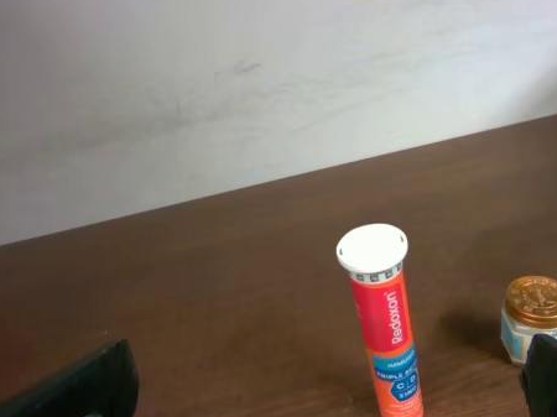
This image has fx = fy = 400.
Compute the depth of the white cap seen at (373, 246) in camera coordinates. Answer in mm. 181 mm
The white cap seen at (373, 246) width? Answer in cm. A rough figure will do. 3 cm
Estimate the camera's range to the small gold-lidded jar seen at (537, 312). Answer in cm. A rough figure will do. 24 cm
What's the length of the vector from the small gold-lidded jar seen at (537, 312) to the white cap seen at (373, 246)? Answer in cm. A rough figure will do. 13 cm
